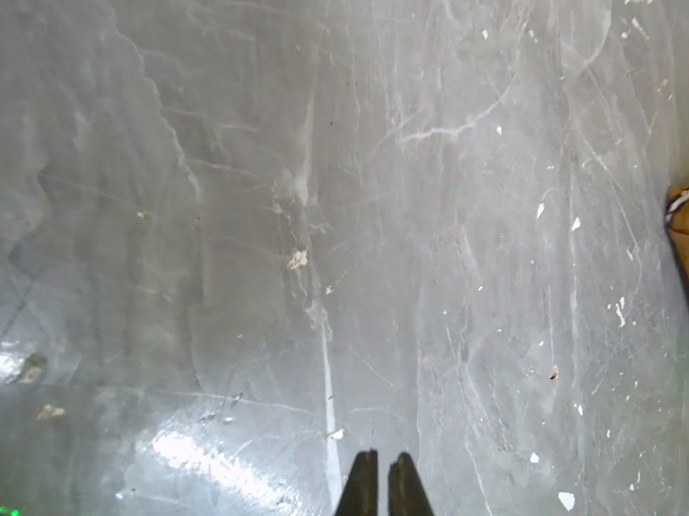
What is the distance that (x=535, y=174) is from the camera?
0.737ft

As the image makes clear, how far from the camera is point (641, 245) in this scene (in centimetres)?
29.1

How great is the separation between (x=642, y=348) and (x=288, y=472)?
1.086 ft

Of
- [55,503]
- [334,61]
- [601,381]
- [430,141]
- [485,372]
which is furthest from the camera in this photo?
[601,381]

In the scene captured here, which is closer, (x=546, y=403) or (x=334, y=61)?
(x=334, y=61)

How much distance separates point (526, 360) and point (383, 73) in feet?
0.625

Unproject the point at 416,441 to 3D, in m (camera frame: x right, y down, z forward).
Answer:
(0.041, 0.096, 0.191)

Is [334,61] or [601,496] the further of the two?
[601,496]

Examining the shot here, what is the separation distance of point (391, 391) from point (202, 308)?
100 mm

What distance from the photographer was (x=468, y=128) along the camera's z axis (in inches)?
7.79

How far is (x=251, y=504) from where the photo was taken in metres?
0.154

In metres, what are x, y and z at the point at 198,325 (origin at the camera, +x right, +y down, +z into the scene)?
(-0.055, 0.025, 0.142)

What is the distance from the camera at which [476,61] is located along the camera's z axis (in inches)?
7.79

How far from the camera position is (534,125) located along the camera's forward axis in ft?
0.730

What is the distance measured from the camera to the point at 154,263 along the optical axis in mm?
136

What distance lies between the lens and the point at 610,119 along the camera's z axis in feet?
0.855

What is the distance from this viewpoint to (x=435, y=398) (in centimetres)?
19.6

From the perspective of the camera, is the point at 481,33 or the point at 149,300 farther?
the point at 481,33

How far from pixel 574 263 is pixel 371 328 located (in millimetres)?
175

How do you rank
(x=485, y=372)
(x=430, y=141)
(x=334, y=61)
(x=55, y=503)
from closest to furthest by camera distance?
(x=55, y=503) < (x=334, y=61) < (x=430, y=141) < (x=485, y=372)

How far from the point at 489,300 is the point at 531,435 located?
0.344 ft

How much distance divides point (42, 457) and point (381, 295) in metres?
0.136

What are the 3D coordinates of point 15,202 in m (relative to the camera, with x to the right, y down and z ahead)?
(-0.100, -0.016, 0.121)
